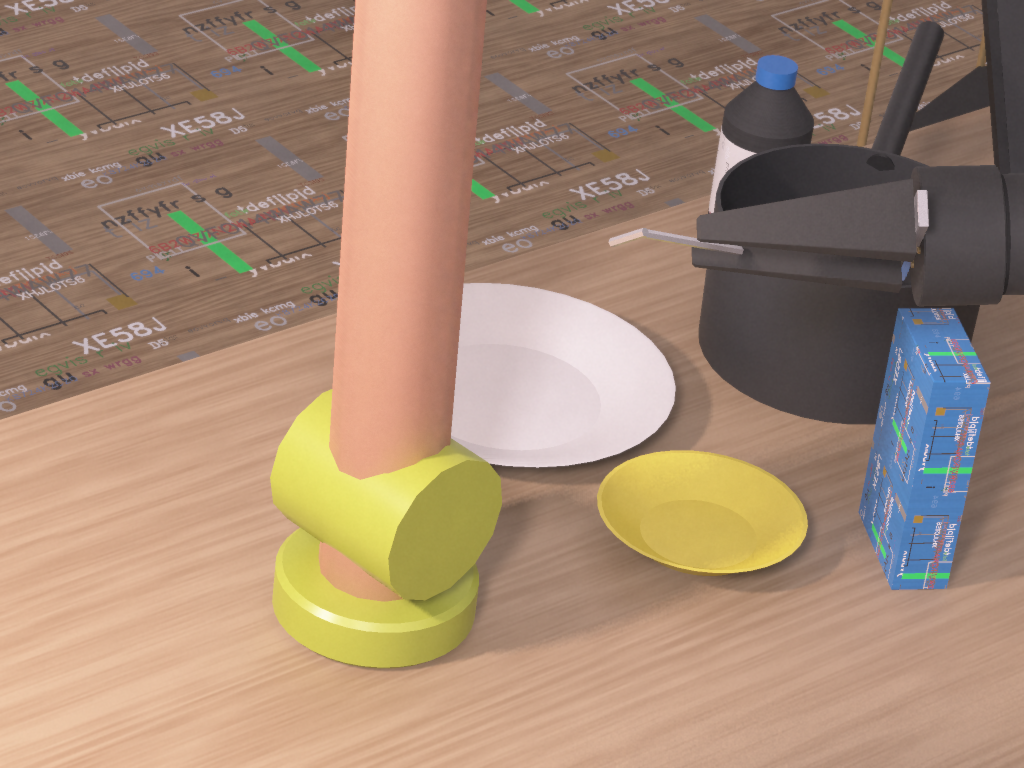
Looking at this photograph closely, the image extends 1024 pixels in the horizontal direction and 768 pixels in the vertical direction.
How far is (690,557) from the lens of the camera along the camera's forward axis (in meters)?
2.414

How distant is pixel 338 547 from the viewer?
7.424ft

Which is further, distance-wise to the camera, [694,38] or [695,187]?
[694,38]

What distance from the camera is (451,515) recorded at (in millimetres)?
2252

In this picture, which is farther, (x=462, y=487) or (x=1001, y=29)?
(x=1001, y=29)

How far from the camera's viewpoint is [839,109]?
468.2 cm

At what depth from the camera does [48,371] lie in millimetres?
3975

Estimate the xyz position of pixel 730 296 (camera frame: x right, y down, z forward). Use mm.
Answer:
(153, -61, 2577)

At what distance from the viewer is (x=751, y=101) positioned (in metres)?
2.717

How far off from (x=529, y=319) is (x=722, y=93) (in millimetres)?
2100

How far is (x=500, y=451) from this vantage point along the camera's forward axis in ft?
8.172

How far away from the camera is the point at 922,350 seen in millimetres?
2356

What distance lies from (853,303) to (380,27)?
571mm

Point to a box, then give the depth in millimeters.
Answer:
(923, 448), 2354 millimeters

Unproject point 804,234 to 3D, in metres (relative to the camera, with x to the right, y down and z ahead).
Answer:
(0.166, -0.085, 2.089)

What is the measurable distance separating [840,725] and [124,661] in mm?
446

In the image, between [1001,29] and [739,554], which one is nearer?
[739,554]

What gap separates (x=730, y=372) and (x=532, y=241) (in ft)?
5.681
